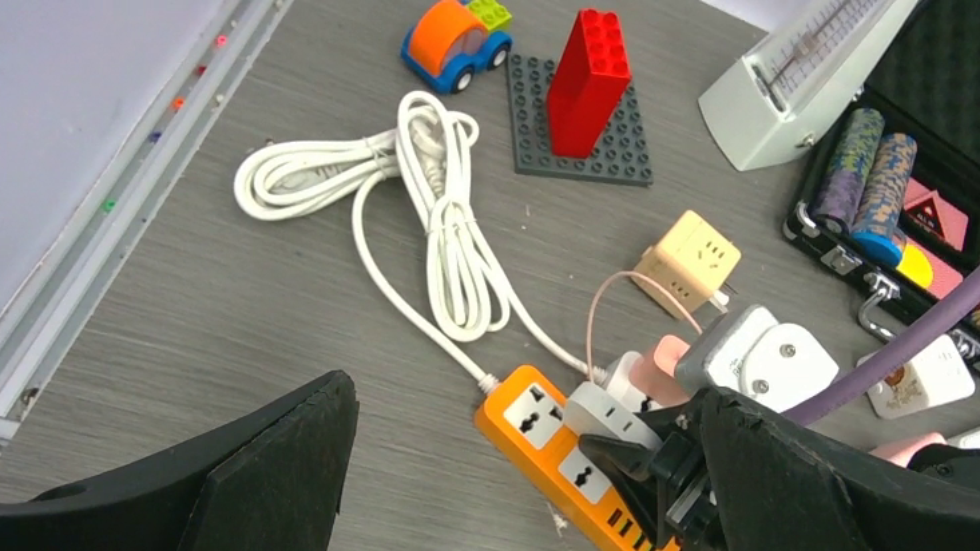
tool tip to the orange power strip near (x=519, y=415) (inches): 9.2
forward fingertip travel left to the pink plug near (x=653, y=371) (inches): 5.6
tool tip to the white plug adapter near (x=929, y=381) along axis (inches): 7.0
the pink plug near (x=653, y=371) lateral side relative to the gripper: right
sideways alignment to the white plug adapter near (x=929, y=381) (inches; count right as positive): +12.5
